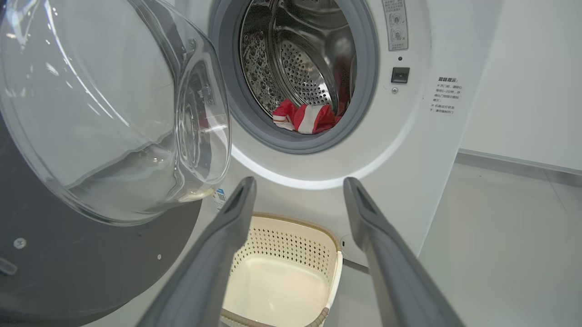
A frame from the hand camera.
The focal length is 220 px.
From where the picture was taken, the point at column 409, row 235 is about 0.41 m away.
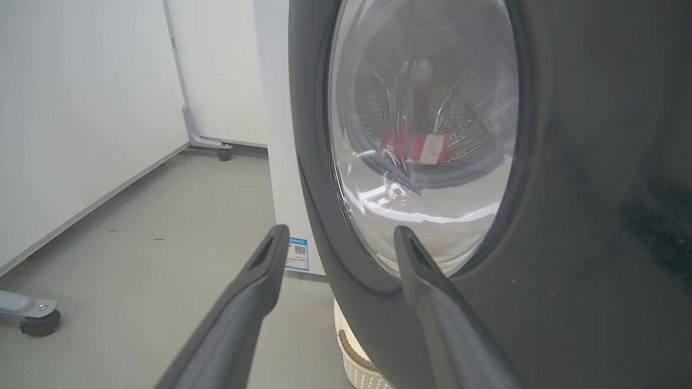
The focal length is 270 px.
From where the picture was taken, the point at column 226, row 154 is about 1.15 m away.
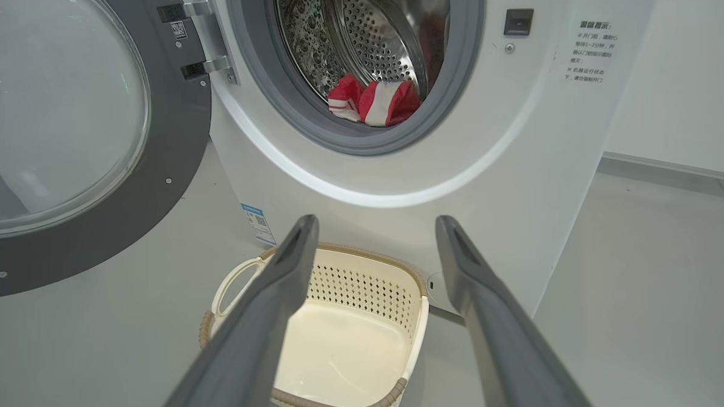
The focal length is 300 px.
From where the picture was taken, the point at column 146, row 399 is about 0.46 m away.
